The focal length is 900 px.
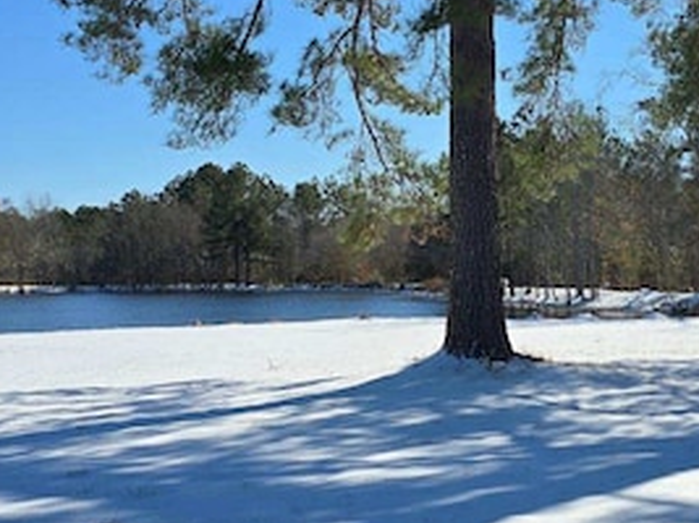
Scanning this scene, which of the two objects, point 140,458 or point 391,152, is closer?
point 140,458

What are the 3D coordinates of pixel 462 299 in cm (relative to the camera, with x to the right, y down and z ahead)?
(123, 42, 964)

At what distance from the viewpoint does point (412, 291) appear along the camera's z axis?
73.8m

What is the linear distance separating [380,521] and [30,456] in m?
2.73

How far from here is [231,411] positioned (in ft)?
24.3

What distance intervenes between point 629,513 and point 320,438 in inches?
103

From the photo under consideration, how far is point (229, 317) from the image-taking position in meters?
34.7

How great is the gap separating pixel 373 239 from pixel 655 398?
5483mm

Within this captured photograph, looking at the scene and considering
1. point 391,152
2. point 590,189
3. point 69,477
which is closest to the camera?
point 69,477

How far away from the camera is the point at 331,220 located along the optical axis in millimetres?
12764

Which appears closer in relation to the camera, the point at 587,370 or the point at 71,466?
the point at 71,466

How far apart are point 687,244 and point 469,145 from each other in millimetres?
39015

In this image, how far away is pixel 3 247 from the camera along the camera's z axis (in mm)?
81873

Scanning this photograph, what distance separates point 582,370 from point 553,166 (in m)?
3.34

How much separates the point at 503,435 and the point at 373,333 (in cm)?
1010

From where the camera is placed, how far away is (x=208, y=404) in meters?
7.92

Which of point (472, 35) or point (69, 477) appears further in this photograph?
point (472, 35)

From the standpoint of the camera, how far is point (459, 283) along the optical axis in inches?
382

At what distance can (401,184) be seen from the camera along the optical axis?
40.7ft

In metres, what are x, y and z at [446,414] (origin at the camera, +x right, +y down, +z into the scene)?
(0.77, 1.20, 6.97)

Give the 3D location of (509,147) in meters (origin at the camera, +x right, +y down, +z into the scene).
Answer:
(2.12, -1.47, 11.84)

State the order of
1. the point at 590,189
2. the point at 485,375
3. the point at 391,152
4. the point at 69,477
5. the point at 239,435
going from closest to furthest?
the point at 69,477
the point at 239,435
the point at 485,375
the point at 391,152
the point at 590,189

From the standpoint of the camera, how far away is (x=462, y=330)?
970 cm
